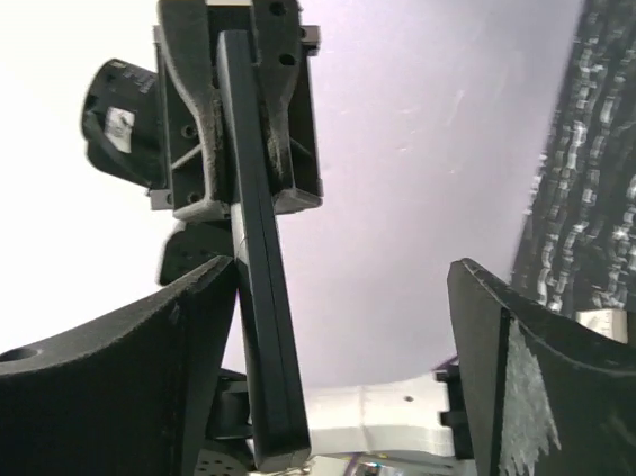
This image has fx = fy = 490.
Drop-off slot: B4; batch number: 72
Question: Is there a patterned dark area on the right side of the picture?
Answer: Yes, there is a dark area with a light pattern on the right.

Question: The long black bar seen at (254, 217) is on the left or the right of the end effector?
Answer: left

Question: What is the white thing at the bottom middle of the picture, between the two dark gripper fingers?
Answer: Part of a white robot arm

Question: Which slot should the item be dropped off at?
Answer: Slot B4

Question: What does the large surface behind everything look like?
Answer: A plain, pale, whitish surface

